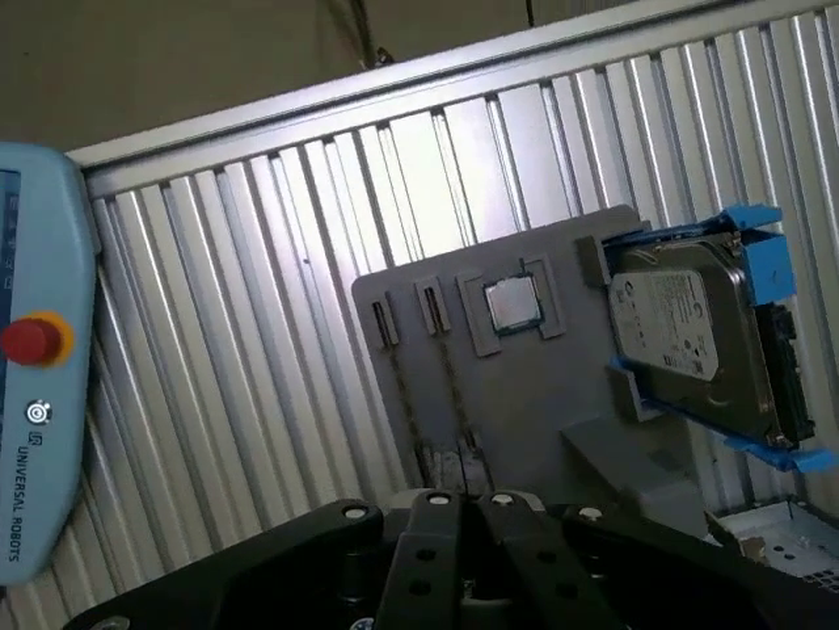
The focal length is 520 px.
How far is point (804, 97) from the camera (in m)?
0.365
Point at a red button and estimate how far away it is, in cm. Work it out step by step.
Location: (30, 340)
Opposite edges: (30, 318), (30, 364)
Span in the image = 364 - 318 = 46 px
Actual span ~ 2.8 cm
Distance from the camera = focal length * actual span / span in the image = 520 * 2.8 / 46 = 31.7 cm
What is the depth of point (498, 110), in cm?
36.3
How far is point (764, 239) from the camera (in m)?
0.214
